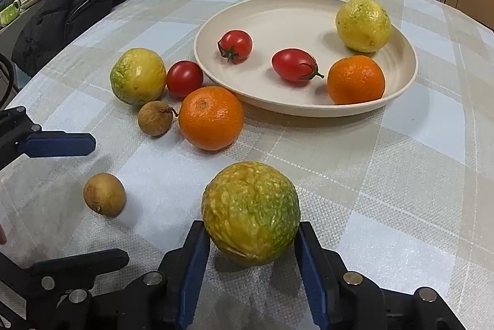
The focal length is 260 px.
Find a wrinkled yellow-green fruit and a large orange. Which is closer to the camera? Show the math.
Wrinkled yellow-green fruit: at (251, 211), depth ≈ 10.3 cm
Large orange: at (210, 118), depth ≈ 15.0 cm
Comparison: 10.3 < 15.0
Closer to the camera: wrinkled yellow-green fruit
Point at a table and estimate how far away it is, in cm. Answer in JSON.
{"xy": [428, 212], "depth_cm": 13.5}
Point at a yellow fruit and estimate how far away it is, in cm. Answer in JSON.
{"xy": [363, 24], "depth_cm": 18.6}
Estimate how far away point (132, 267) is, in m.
0.134
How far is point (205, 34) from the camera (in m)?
0.222
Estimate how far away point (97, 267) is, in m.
0.100
